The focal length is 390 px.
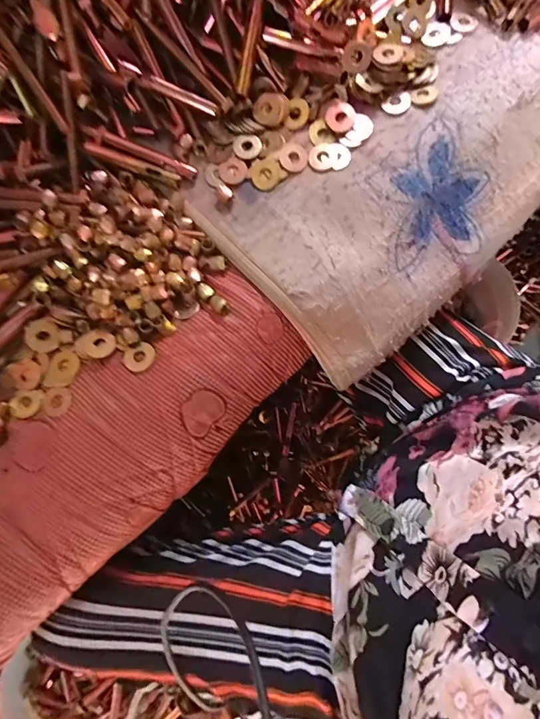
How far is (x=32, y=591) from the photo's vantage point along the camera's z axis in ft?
0.94

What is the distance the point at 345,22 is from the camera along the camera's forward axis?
332 millimetres

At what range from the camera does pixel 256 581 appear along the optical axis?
353 mm

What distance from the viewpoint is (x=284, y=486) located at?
621mm

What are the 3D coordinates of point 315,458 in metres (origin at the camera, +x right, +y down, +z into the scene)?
(0.072, 0.158, 0.613)

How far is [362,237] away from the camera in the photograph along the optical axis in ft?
1.07

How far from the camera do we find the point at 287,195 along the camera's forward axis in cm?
33.1

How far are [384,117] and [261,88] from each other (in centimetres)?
11.2

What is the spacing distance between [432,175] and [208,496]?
638 mm

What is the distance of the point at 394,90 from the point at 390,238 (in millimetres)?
134

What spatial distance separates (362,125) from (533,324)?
0.67 m

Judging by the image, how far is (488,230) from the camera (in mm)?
352

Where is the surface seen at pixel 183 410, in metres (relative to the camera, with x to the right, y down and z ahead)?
(-0.068, 0.040, 0.302)

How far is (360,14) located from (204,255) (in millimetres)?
264

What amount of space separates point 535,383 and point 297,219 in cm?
26.4

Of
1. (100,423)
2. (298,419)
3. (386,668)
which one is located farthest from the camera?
(298,419)

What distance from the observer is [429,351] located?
14.78 inches

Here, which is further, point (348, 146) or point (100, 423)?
point (348, 146)

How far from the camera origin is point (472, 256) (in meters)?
0.35

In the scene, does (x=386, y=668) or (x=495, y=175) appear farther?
(x=495, y=175)

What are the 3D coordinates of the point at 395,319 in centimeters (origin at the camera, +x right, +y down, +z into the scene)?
(10.9, -3.4, 33.5)

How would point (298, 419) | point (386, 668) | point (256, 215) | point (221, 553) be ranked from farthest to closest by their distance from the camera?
point (298, 419) > point (221, 553) > point (256, 215) > point (386, 668)

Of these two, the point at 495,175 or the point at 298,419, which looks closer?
the point at 495,175
